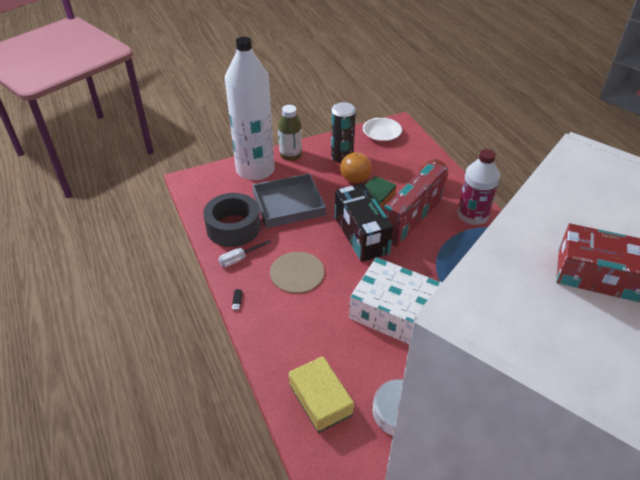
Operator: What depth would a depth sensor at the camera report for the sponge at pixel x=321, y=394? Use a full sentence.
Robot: The scene depth at the sponge at pixel x=321, y=394 is 93.4 centimeters.
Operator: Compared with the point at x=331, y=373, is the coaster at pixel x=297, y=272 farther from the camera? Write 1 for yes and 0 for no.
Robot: 1
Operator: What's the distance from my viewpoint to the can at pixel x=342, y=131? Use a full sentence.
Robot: The scene depth at the can at pixel x=342, y=131 is 133.5 centimeters.
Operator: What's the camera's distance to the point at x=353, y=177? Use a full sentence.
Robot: The camera sees the point at x=353, y=177 at a depth of 131.6 centimeters.
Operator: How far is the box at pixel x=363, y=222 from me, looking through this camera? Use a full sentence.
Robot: The distance between the lens and the box at pixel x=363, y=222 is 115.1 centimeters.
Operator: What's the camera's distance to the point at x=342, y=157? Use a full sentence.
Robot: From the viewpoint of this photo, the point at x=342, y=157 is 138.5 centimeters away.
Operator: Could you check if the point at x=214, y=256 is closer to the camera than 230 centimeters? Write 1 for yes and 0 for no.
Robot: 1
